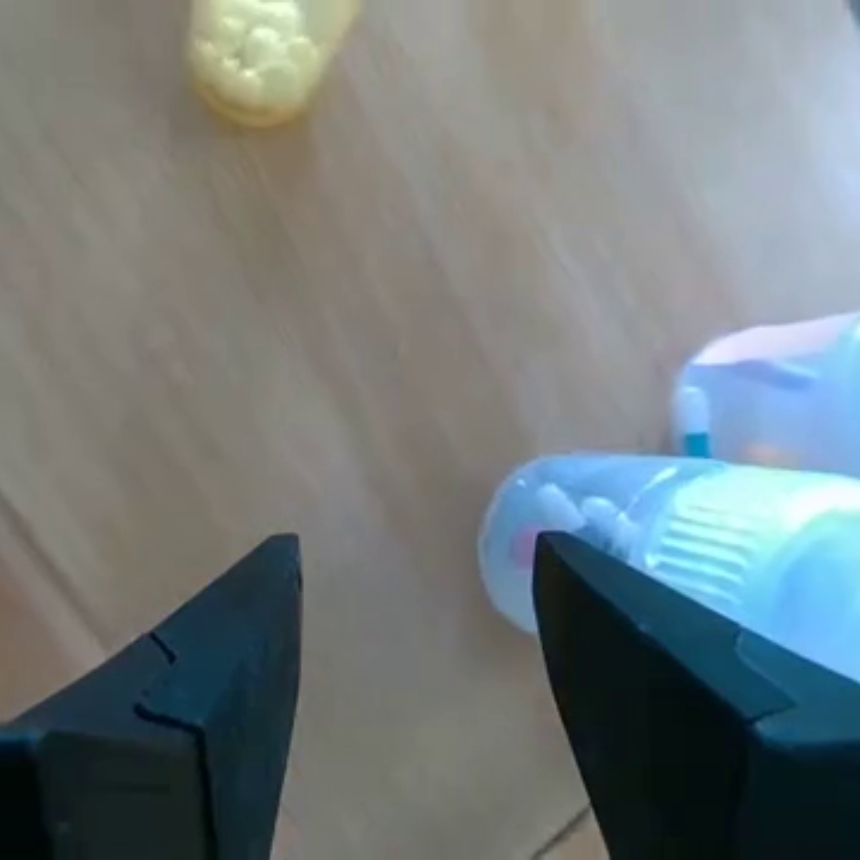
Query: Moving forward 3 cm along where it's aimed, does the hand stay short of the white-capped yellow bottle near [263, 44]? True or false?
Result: true
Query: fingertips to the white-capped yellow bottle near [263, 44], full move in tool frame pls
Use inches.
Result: The gripper should go 1.0 in left, 2.8 in up and 1.7 in forward.
